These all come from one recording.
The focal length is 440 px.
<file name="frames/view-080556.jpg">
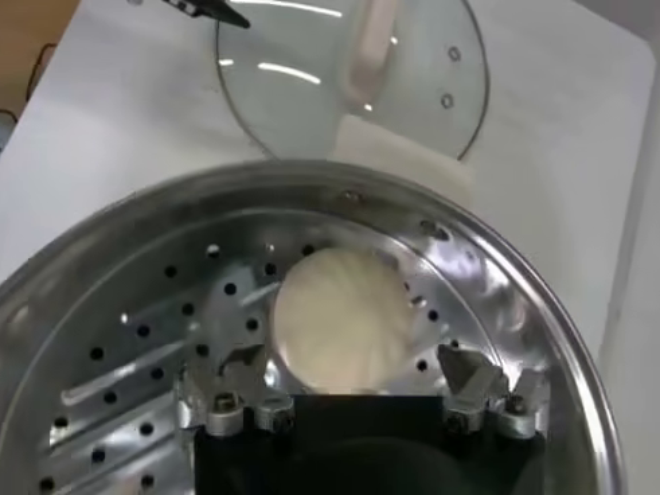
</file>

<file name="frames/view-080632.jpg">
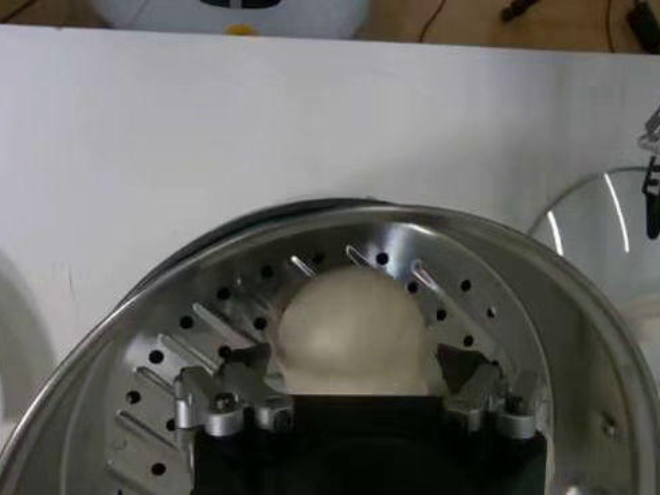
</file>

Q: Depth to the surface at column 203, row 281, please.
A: The depth of the surface at column 203, row 281 is 22 cm.
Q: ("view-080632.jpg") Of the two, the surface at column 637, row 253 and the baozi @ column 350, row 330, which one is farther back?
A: Between the baozi @ column 350, row 330 and the surface at column 637, row 253, the one that lies farther from the camera is the surface at column 637, row 253.
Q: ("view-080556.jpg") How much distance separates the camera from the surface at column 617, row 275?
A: In camera coordinates, the surface at column 617, row 275 has a depth of 48 cm.
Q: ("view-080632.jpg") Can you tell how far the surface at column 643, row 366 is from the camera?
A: The surface at column 643, row 366 lies at roughly 20 cm from the camera.
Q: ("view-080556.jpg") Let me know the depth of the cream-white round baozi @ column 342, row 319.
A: The camera's distance to the cream-white round baozi @ column 342, row 319 comes out to 21 cm.
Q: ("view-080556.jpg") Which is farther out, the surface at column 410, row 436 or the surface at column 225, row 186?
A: Comparing the surface at column 225, row 186 and the surface at column 410, row 436, the more distant object is the surface at column 225, row 186.
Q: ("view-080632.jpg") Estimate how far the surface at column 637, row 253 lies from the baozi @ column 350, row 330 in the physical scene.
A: Measured in 3D, the distance from the baozi @ column 350, row 330 to the surface at column 637, row 253 is 39 cm.
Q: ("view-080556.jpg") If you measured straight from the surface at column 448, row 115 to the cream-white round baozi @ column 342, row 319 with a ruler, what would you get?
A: The vector from the surface at column 448, row 115 to the cream-white round baozi @ column 342, row 319 has a length of 31 cm.
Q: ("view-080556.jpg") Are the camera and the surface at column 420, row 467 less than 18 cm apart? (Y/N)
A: Y
